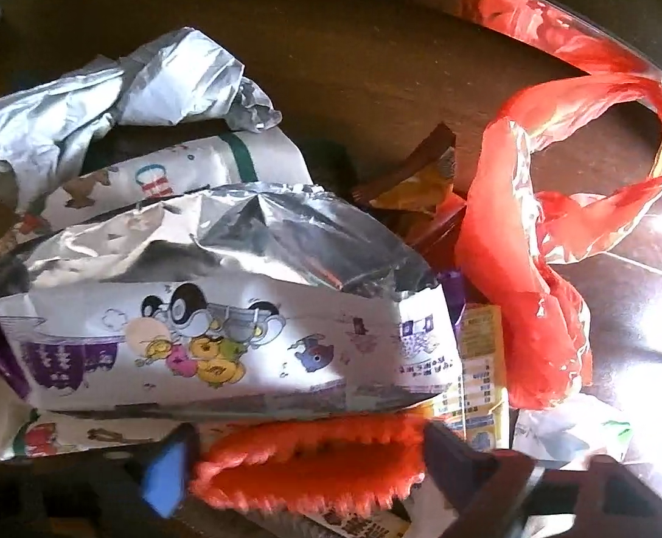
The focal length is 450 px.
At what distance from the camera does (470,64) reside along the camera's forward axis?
23.1 centimetres

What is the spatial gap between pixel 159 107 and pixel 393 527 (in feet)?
0.770

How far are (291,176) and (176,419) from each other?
0.106 meters

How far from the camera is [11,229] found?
15.4 cm

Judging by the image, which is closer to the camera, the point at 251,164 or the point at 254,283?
the point at 254,283

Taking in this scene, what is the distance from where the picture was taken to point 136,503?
0.071 meters

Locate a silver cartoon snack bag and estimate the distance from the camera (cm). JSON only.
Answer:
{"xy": [219, 342], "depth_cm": 13.7}

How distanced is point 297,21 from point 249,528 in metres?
0.268

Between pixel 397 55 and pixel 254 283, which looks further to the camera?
pixel 397 55

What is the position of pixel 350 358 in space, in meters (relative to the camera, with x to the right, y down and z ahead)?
(0.006, 0.029, 0.144)

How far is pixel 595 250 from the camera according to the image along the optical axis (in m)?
0.230

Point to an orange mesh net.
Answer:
(310, 464)

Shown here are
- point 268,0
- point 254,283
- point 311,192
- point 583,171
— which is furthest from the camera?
point 583,171

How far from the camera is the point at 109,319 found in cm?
13.0

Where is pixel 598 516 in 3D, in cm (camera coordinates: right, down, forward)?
(4.8, 4.1, 6.0)

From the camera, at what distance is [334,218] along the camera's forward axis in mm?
147

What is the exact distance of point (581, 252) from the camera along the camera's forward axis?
23.2 centimetres

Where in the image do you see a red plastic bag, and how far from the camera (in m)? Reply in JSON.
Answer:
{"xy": [529, 257], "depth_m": 0.194}

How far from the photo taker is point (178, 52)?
0.582 ft

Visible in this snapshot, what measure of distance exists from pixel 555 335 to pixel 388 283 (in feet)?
0.338
